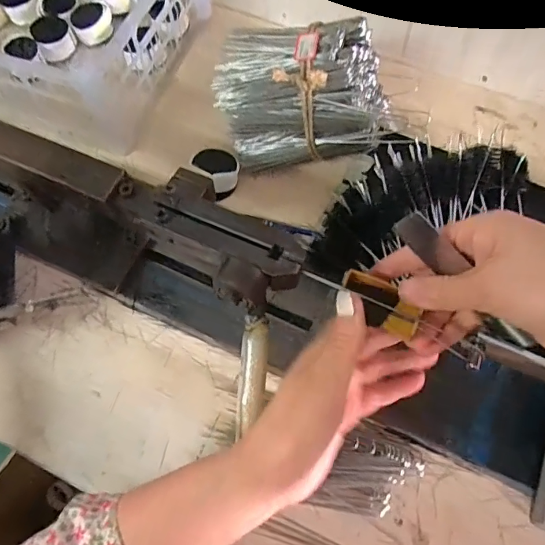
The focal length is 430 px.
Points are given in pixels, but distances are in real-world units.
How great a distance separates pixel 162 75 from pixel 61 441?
0.440 metres

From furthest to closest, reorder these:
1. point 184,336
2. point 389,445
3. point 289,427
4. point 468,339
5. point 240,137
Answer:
point 240,137 → point 184,336 → point 389,445 → point 468,339 → point 289,427

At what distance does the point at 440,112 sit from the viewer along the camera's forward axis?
532 millimetres

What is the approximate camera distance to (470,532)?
0.360m

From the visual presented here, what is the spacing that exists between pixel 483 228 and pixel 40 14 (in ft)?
1.979

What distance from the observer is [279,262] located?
0.278 metres

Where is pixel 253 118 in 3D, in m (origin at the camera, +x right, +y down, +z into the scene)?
(-0.021, -0.168, 0.469)

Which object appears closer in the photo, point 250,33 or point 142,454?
point 142,454

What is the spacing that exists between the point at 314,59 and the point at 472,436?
380mm

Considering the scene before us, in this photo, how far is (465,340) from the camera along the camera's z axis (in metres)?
0.279

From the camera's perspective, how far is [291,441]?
23.7 centimetres

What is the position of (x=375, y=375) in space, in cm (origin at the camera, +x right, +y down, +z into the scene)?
(7.3, 7.3, 30.4)

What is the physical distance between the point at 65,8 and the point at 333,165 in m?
0.408

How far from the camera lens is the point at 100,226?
0.381m

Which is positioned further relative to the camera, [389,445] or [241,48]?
[241,48]

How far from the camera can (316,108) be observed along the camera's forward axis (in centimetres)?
44.5

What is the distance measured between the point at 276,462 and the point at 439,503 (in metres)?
0.215

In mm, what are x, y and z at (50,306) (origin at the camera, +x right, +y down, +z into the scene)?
(-189, 29, 366)

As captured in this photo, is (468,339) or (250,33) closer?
(468,339)

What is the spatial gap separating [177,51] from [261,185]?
8.99 inches

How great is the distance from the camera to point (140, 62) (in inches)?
19.18

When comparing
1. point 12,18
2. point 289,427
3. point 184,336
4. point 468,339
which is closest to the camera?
point 289,427

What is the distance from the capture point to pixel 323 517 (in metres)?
0.364
